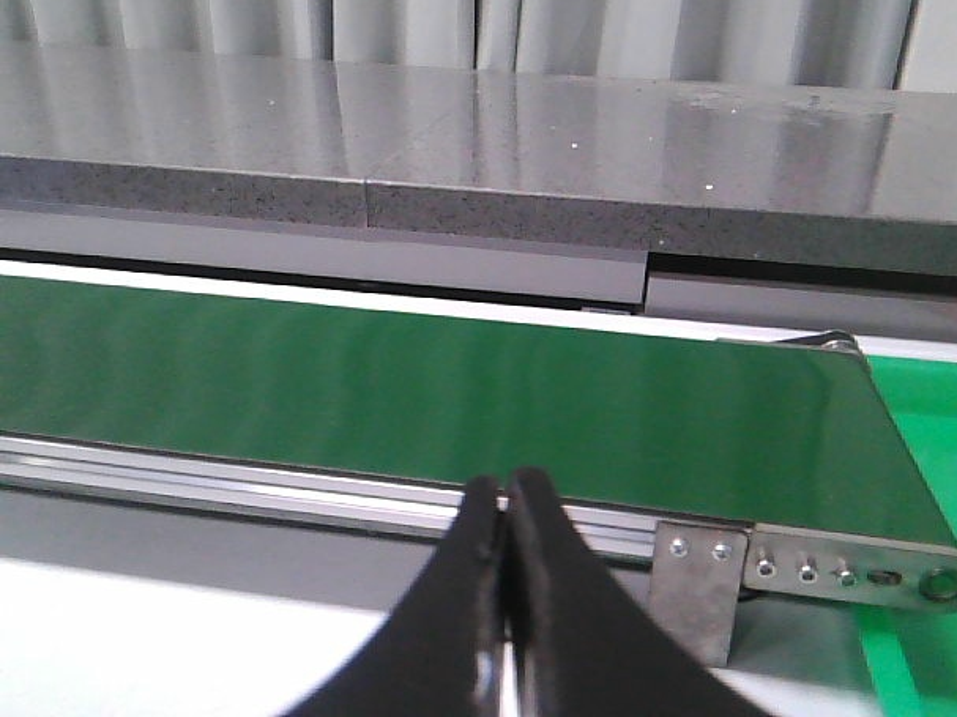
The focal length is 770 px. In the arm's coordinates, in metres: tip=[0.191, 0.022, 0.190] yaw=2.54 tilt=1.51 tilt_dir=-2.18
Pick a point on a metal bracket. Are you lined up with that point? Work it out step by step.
Metal bracket: pixel (699, 558)
Spot straight below the gripper: below the image
Error right in the image ≈ 0.078 m
Error up in the image ≈ 0.139 m
Image right, in the arm's axes = (cos(yaw), sin(yaw)) = (cos(2.54), sin(2.54)) = (-0.824, 0.566)
Image up, in the arm's axes = (-sin(yaw), cos(yaw)) = (-0.566, -0.824)
Move = error right × image right + error up × image up = 0.078 × (-0.824, 0.566) + 0.139 × (-0.566, -0.824) = (-0.143, -0.070) m
Goal = tip + move = (0.191, 0.022) + (-0.143, -0.070) = (0.048, -0.048) m
Length of the move = √((-0.143)² + (-0.070)²) = 0.159 m
Lined up (within 0.02 m)? 0.159 ≥ 0.02, so no
